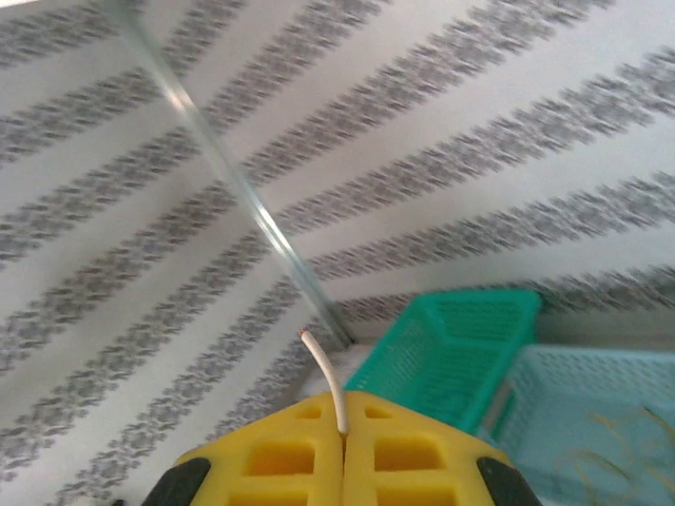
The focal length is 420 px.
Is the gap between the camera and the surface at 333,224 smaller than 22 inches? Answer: No.
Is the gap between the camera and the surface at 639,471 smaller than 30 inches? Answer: Yes.
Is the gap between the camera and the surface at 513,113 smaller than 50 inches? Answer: Yes.
